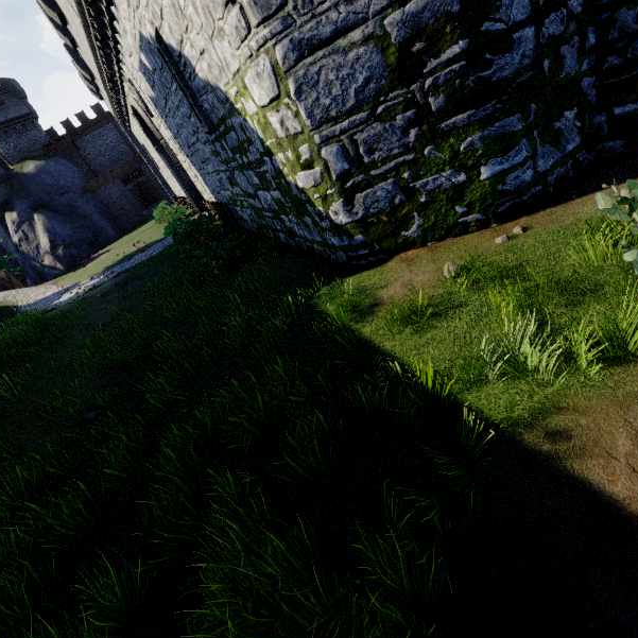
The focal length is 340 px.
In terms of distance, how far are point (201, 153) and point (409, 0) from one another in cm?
954

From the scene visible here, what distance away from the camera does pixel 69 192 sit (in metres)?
35.3

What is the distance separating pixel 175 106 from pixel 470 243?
34.0 ft

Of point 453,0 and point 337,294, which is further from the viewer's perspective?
point 337,294

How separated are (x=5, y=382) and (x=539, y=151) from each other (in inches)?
468

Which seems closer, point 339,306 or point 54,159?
point 339,306

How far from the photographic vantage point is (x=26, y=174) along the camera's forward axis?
34465 mm

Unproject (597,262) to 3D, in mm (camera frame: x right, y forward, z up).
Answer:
(3222, 4000, 653)

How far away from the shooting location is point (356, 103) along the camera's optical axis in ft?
16.3

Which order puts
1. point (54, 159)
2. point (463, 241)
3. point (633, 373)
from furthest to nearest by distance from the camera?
point (54, 159) > point (463, 241) > point (633, 373)

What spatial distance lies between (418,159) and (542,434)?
4.18m

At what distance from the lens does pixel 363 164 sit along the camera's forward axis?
548cm

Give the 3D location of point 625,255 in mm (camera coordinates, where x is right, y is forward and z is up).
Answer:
(2152, 2426, 447)

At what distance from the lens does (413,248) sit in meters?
6.21

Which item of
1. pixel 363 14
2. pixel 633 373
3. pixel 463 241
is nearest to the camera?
pixel 633 373

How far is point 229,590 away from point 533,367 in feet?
10.9

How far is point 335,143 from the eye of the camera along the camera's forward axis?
539 centimetres

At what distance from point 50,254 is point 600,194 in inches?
1722

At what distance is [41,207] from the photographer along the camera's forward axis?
3456cm

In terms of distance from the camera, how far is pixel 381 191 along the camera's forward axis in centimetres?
569

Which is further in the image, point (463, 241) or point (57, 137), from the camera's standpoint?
point (57, 137)

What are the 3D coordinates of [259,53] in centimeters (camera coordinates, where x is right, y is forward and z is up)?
(-87, 495, 386)

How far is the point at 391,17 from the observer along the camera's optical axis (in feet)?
14.1
